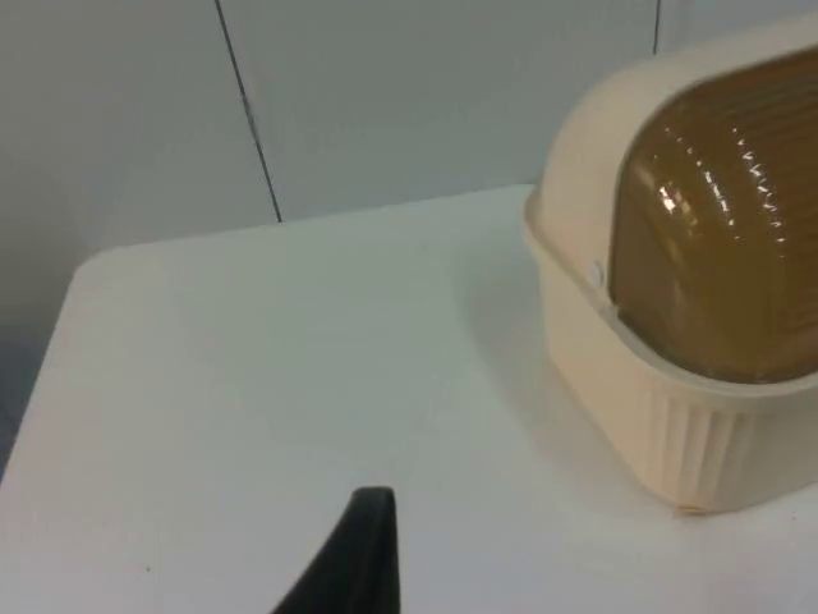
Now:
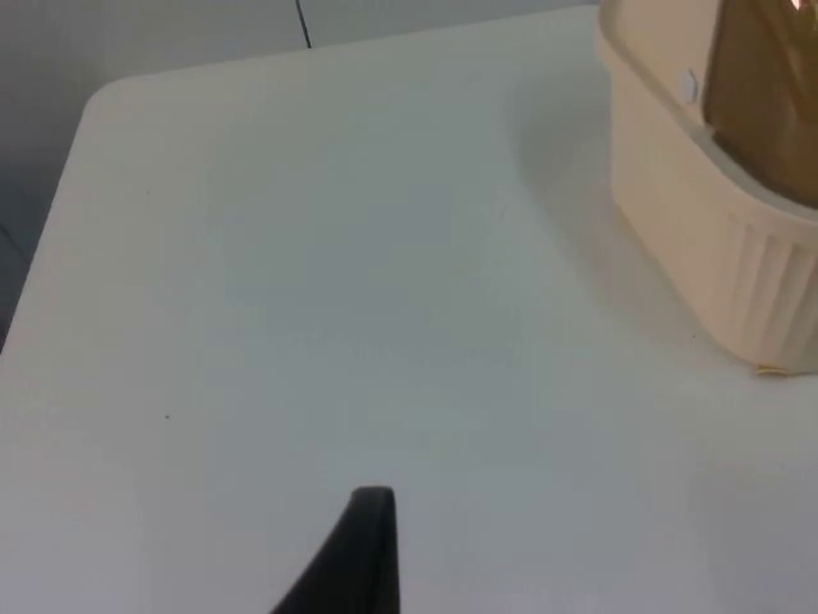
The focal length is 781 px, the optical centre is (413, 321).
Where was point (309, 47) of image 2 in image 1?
[280, 222]
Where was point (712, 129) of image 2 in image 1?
[617, 308]
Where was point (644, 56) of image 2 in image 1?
[562, 245]
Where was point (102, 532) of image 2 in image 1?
out of view
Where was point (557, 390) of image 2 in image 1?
[505, 534]
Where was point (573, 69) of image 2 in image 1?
[512, 240]
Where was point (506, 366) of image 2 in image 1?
[459, 512]
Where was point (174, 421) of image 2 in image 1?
[153, 574]
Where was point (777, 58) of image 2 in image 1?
[663, 254]
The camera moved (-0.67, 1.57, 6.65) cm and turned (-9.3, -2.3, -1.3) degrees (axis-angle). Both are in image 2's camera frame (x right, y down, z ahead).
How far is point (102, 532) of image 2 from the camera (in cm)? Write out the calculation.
Same point in image 1: out of view, so can't triangulate
Depth by eye ≈ 44.5 cm
